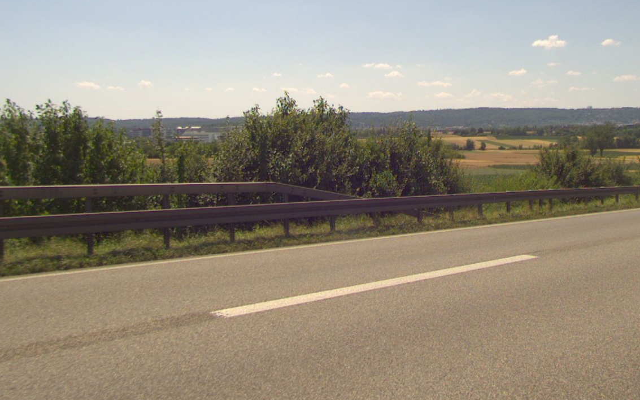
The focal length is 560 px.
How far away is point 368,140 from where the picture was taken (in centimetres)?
2013

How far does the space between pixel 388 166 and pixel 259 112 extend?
5.25 m

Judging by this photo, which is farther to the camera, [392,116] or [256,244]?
[392,116]

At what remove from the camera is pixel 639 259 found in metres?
9.02

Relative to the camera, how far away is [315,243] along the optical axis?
1088 cm

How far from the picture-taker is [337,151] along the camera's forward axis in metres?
17.1

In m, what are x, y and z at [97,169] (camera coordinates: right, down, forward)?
(-5.12, -0.69, 13.05)

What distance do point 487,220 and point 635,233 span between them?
12.2ft

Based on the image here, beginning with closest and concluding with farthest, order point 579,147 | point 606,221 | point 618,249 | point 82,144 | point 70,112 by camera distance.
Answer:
point 618,249 → point 70,112 → point 82,144 → point 606,221 → point 579,147

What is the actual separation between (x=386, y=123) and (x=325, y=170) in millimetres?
4540

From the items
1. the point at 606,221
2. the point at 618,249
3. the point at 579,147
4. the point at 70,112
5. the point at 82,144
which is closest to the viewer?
the point at 618,249

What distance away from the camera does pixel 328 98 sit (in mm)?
18742

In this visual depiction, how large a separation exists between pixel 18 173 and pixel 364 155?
9.93m

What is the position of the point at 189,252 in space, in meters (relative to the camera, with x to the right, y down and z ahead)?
(-2.23, 0.86, 9.75)

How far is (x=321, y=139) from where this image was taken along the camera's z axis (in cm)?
1594

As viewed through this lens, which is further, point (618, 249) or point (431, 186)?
point (431, 186)

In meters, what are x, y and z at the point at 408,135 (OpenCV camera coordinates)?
(3.07, -2.13, 19.19)

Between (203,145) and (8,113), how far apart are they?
5168 mm

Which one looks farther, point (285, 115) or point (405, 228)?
point (285, 115)

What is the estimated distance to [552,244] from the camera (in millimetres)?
10609

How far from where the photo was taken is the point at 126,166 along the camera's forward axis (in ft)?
42.1

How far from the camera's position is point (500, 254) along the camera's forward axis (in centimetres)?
960

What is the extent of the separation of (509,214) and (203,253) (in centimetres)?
988
